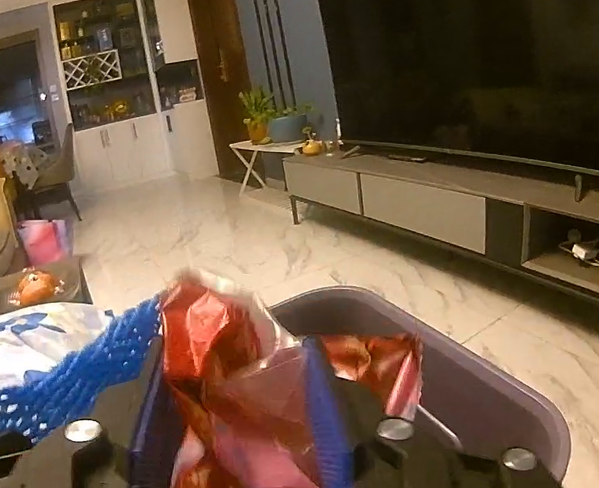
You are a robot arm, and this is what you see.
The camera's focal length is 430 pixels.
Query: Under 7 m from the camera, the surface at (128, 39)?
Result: yes
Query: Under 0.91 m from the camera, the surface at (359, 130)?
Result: no
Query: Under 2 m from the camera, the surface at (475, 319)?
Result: yes
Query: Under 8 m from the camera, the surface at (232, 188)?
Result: yes
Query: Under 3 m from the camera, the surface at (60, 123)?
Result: no
